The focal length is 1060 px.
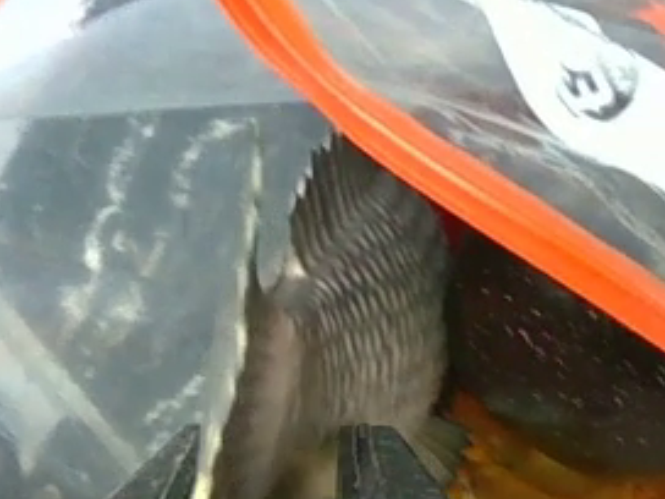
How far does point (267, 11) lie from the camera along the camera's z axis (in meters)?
0.112

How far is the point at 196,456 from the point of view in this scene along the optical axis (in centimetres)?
13.1

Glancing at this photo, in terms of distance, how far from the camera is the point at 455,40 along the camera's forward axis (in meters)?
0.138

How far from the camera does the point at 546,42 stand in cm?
14.5

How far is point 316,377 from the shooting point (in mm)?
150
